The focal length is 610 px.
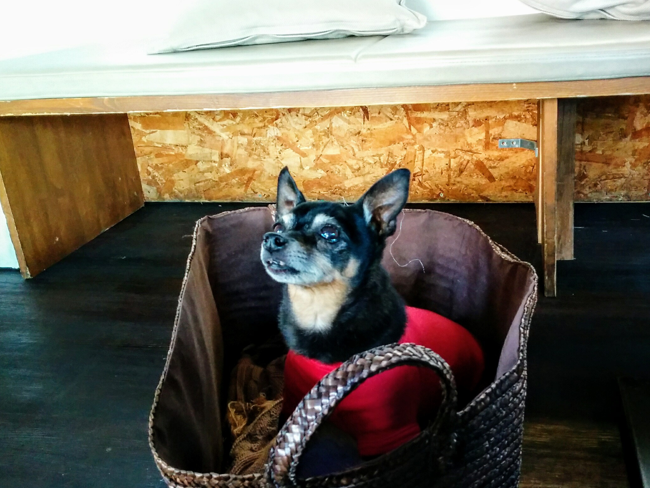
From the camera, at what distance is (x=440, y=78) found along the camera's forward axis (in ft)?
4.68

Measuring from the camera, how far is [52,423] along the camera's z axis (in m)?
1.30

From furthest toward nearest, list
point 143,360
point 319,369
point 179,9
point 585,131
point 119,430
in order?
point 585,131 → point 179,9 → point 143,360 → point 119,430 → point 319,369

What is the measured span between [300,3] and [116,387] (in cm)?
115

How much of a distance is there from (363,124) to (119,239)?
102cm

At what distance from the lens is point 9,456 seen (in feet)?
3.98

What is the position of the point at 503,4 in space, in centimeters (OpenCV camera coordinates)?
(61, -82, 207)

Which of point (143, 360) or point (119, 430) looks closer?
point (119, 430)

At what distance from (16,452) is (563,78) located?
140 cm

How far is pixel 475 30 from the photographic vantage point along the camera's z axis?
1.74 metres

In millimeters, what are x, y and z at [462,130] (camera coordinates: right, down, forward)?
(518, -426, 2274)

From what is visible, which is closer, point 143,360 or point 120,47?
point 143,360

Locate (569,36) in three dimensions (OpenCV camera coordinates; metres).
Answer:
(0.57, -0.48, 1.41)

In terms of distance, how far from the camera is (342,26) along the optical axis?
1753mm

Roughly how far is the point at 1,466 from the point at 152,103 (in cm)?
93

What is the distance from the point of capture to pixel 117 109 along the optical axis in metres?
1.67

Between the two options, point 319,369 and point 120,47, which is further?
point 120,47

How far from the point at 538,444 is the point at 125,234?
5.77 feet

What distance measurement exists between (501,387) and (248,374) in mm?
758

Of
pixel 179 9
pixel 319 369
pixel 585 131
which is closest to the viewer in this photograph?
pixel 319 369

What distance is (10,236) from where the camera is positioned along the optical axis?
6.69ft

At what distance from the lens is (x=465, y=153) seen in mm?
2298

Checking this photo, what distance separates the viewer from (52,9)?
7.48 feet
